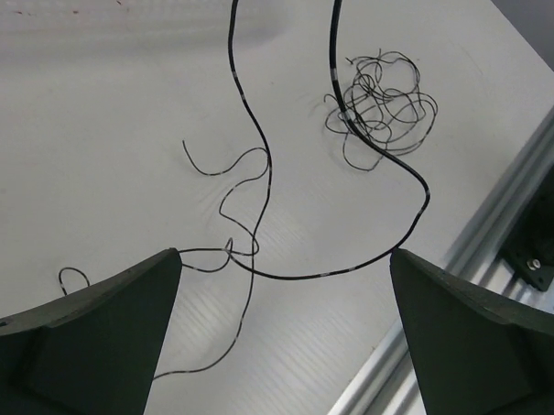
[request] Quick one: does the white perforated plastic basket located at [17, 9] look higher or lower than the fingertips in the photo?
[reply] higher
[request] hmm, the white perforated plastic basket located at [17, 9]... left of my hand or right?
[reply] left
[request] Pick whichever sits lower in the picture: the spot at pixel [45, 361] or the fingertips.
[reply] the spot at pixel [45, 361]
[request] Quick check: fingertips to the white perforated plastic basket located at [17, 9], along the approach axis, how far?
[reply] about 9.7in
